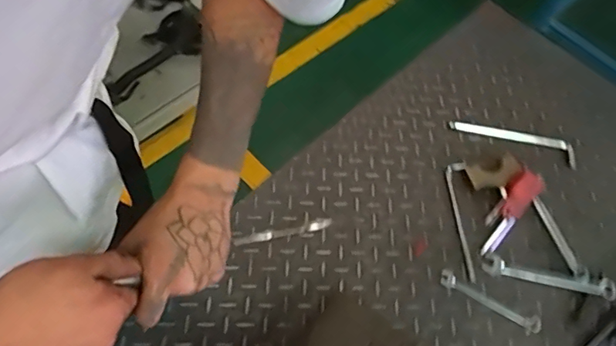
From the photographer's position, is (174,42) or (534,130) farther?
(174,42)

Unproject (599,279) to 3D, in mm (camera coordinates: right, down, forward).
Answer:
(452, 165, 761)

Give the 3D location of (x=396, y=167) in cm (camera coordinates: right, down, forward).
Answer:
(15.4, -1.0, 85.6)

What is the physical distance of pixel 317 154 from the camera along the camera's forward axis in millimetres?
844

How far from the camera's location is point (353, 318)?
2.307ft

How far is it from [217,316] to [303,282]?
0.135m

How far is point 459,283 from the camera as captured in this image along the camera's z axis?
29.70 inches

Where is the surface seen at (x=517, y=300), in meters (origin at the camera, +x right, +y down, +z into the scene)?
(0.319, 0.195, 0.748)

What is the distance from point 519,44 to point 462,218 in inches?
16.46

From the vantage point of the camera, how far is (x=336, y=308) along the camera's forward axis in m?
0.714

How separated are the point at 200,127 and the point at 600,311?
0.673 m

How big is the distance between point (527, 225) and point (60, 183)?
69.4 cm

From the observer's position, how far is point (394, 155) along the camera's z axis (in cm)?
86.8

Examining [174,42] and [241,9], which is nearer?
[241,9]

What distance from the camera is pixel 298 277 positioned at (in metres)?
0.744

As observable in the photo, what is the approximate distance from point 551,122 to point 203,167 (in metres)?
0.736

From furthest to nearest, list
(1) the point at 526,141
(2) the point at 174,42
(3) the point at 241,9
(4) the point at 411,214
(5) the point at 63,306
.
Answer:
(2) the point at 174,42 > (1) the point at 526,141 > (4) the point at 411,214 > (3) the point at 241,9 > (5) the point at 63,306

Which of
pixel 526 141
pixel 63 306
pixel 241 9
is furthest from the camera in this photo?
pixel 526 141

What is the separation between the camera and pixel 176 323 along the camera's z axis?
0.694 meters

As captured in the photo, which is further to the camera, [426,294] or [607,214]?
[607,214]

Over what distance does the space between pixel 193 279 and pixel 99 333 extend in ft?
0.265

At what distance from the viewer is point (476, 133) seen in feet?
2.926

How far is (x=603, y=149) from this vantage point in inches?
35.30
